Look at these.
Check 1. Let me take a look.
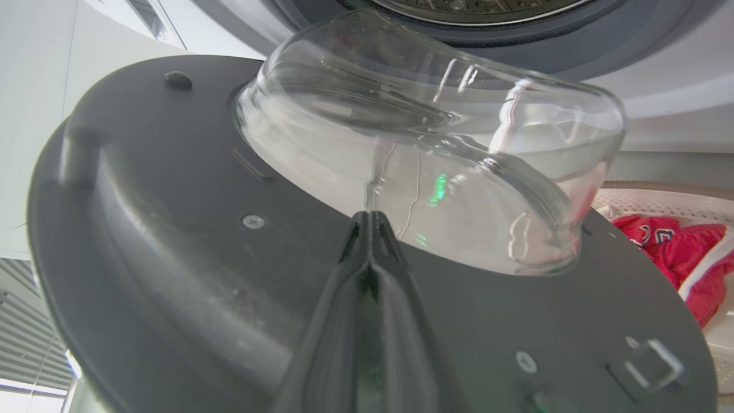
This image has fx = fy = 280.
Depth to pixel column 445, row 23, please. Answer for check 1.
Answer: About 39.4 centimeters.
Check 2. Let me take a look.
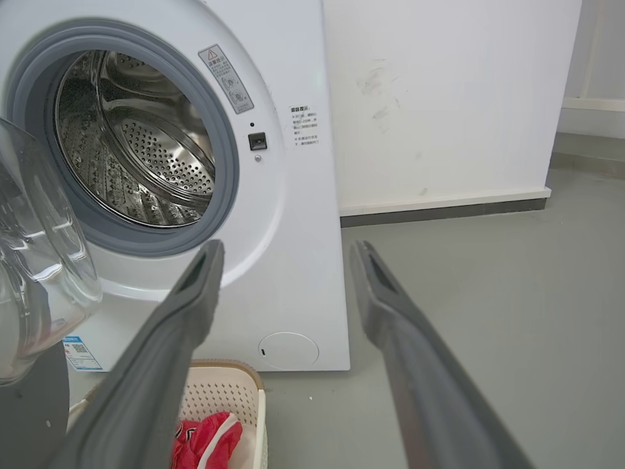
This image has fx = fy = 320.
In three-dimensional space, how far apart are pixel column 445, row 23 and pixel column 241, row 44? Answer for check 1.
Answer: 27.8 centimeters
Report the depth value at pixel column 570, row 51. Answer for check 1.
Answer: It's roughly 26.9 centimeters from the lens.
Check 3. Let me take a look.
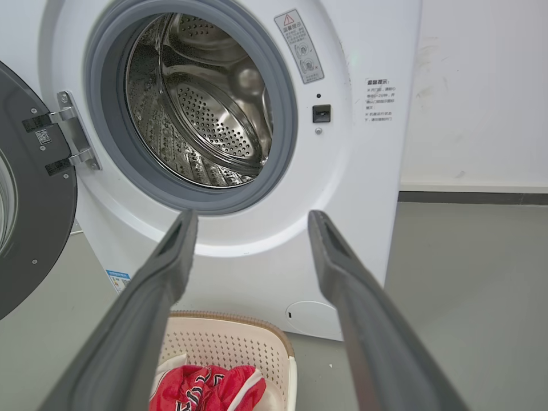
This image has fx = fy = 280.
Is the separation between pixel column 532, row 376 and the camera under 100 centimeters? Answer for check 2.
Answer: yes
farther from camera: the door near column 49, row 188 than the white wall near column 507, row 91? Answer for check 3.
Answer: no
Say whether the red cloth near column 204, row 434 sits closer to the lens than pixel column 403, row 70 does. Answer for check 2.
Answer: yes
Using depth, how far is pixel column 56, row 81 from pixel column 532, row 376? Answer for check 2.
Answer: About 93.1 centimeters, straight-line.
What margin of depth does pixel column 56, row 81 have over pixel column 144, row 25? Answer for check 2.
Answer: Close to 6.8 centimeters.
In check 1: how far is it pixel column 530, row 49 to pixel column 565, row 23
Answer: It's about 4.2 centimeters.
